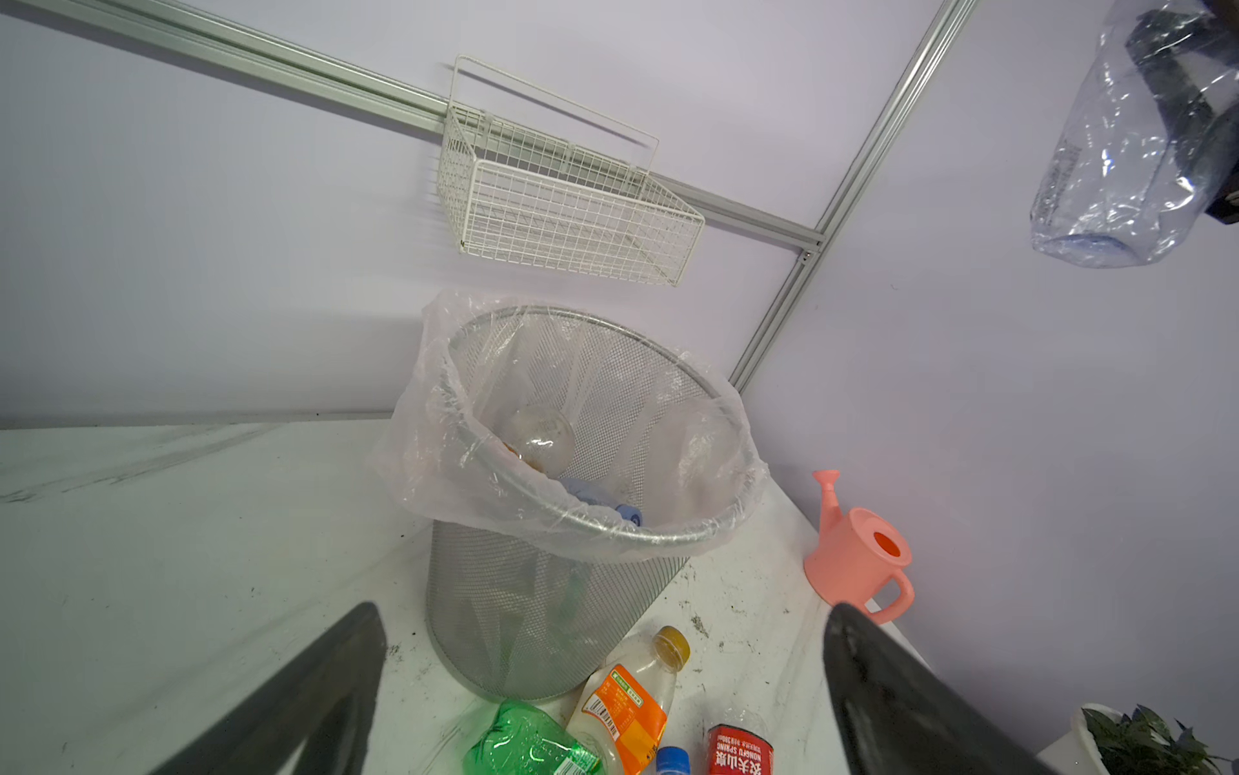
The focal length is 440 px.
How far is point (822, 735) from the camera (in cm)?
50.1
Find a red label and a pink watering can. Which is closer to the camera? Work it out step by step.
Red label: pixel (733, 738), depth ~ 40.9 cm
Pink watering can: pixel (862, 555), depth ~ 61.6 cm
Compare the depths: 40.9 < 61.6
Answer: red label
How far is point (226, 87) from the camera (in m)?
0.39
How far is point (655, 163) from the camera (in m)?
0.61
